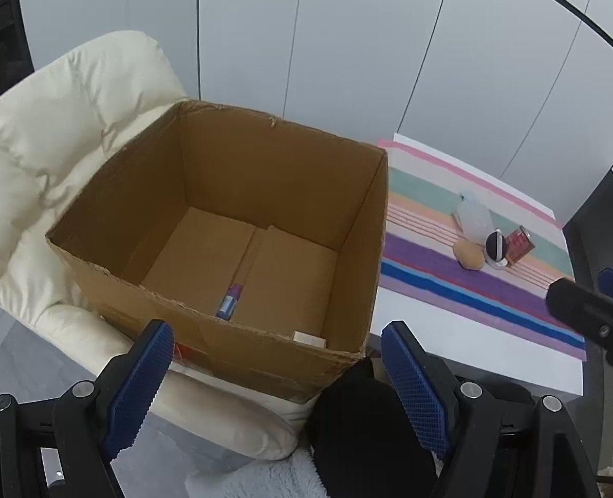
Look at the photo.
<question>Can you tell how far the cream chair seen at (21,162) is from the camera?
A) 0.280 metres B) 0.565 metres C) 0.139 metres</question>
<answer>A)</answer>
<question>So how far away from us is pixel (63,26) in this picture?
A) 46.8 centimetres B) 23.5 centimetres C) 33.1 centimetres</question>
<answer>A)</answer>
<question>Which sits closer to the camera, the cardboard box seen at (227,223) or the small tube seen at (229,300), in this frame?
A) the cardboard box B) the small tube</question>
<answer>B)</answer>
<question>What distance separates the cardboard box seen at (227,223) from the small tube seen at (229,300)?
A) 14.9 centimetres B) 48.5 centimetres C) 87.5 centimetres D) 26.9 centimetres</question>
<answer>A)</answer>
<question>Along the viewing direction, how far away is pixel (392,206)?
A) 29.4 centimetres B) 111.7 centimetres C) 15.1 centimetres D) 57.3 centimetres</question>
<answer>D)</answer>
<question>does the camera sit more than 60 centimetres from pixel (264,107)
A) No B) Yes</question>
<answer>B)</answer>
